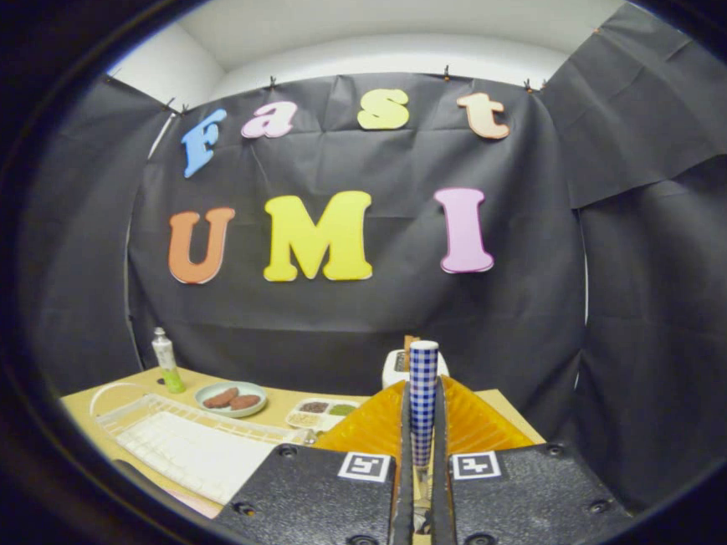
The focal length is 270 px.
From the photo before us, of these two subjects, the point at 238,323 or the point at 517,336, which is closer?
the point at 517,336

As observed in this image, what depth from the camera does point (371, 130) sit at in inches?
34.16

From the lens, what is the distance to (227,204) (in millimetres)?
883

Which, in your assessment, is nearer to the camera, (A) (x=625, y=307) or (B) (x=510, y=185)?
(A) (x=625, y=307)

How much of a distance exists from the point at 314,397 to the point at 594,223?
1.066 metres

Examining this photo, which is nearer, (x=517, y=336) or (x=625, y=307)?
(x=625, y=307)

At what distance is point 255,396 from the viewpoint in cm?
61.1

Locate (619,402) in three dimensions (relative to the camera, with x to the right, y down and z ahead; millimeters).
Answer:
(733, 470, 426)

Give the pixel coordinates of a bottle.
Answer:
[166, 361]

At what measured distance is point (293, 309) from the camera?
32.44 inches

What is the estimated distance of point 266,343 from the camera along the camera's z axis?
2.691 feet

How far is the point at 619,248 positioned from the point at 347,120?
42.47 inches

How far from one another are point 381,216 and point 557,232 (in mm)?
602

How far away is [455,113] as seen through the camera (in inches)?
33.17

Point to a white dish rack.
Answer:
(191, 445)

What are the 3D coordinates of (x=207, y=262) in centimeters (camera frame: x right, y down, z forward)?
(-58.6, -4.4, 87.4)

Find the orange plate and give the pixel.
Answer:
(467, 427)

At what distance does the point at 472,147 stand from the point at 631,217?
24.41 inches

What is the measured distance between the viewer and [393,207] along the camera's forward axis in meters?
0.830

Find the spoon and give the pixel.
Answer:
[423,393]

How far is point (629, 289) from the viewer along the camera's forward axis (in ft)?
1.586

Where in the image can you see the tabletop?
(132, 386)

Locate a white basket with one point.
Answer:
[396, 367]
